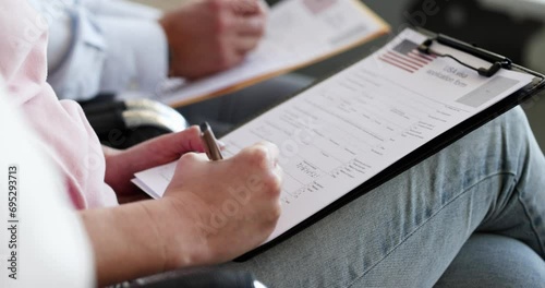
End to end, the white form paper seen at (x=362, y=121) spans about 306 millimetres.
